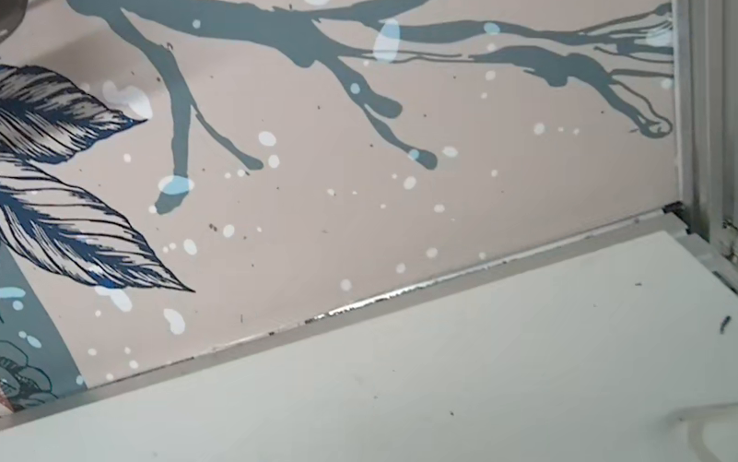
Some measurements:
> Quick one: the point at (479, 254) nearer the lens than the point at (399, 30)?
(A) No (B) Yes
(A) No
> What's the depth to the point at (43, 184)?
(A) 14.1 cm (B) 7.6 cm (C) 48.3 cm (D) 26.1 cm
(C) 48.3 cm
> Camera-to-point at (387, 154) range?
(A) 108.5 cm (B) 53.4 cm
(B) 53.4 cm
